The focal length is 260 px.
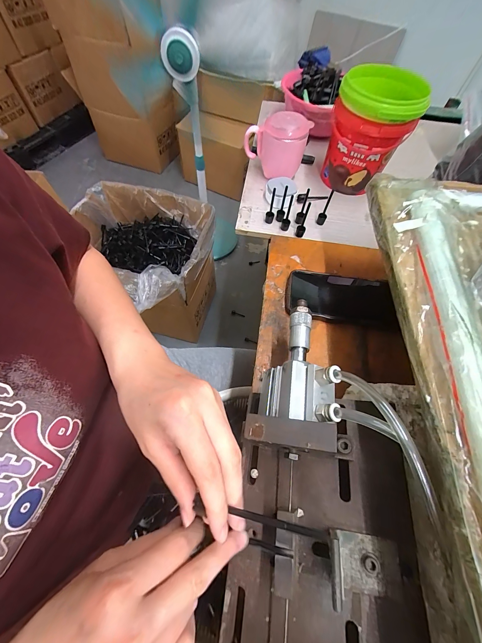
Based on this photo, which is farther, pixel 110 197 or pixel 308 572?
pixel 110 197

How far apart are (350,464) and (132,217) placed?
1.086 meters

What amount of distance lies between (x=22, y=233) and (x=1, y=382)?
9.3cm

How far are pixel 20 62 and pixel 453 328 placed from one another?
8.118 ft

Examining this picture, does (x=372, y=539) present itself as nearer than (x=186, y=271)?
Yes

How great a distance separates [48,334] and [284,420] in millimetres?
185

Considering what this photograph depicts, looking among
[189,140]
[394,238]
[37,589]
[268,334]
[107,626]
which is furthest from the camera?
[189,140]

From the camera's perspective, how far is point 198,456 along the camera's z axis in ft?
0.516

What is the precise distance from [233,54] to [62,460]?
1.829 metres

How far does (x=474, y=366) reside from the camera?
173mm

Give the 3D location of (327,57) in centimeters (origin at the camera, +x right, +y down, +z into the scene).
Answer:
(20.8, -63.2, 61.2)

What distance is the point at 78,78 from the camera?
4.456 ft

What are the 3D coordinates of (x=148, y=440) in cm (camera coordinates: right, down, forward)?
(-6.4, 8.1, 17.5)

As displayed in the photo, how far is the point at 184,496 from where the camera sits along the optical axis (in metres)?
0.177

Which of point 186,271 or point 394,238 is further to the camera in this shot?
point 186,271

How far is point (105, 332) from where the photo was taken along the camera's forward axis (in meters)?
0.228

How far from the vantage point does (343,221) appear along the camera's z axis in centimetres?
46.7

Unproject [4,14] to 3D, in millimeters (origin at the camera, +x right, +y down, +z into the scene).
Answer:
(-1268, -1646, 1373)

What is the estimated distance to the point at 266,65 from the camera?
1101 millimetres

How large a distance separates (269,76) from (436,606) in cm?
161.3

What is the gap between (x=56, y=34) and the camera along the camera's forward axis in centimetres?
154.5

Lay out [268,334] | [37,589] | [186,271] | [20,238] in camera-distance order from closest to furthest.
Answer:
[20,238]
[37,589]
[268,334]
[186,271]

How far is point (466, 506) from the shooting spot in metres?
0.146
